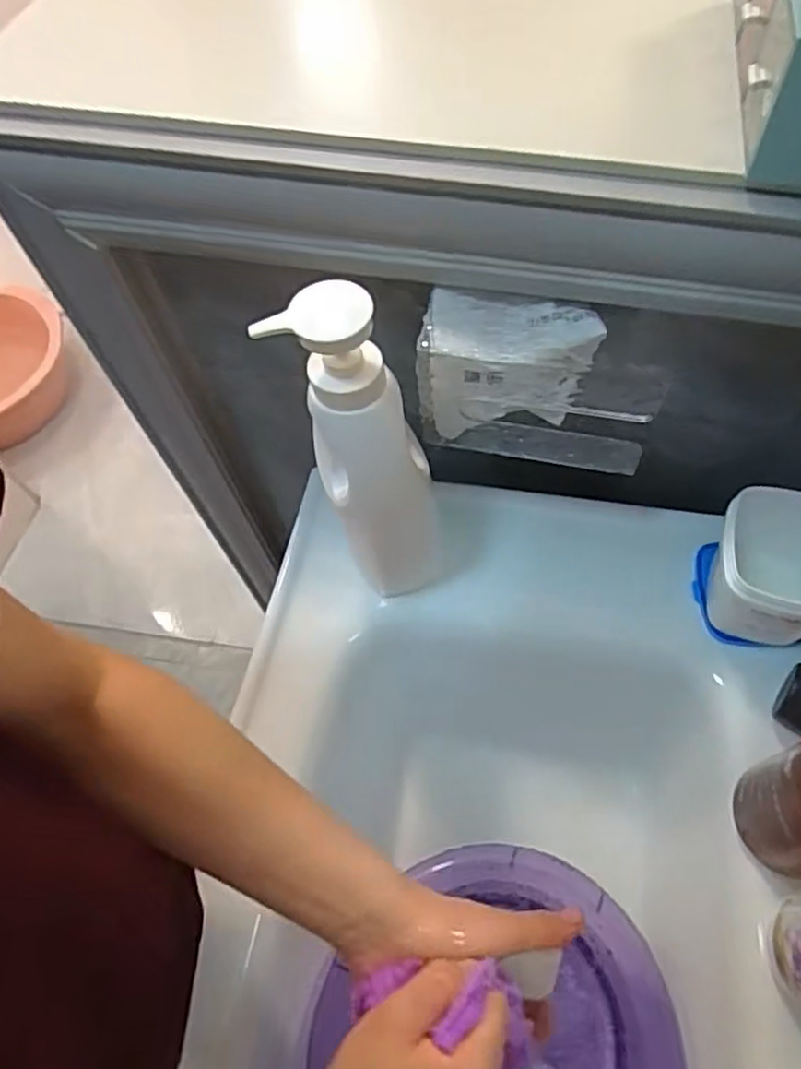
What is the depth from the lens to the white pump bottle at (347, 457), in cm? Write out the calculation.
Edges: (297, 291), (435, 579)
Real span across the view ≈ 21.9 cm
Apparent span = √((435 - 297)² + (579 - 291)²) = 319 px
Focal length ≈ 680 px
Depth = focal length · real span / apparent span = 680 · 21.9 / 319 = 46.7 cm
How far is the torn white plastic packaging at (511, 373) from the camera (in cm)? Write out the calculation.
Edges: (418, 337), (605, 337)
Real span across the view ≈ 13.6 cm
Apparent span = 605 - 418 = 187 px
Depth = focal length · real span / apparent span = 680 · 13.6 / 187 = 49.5 cm
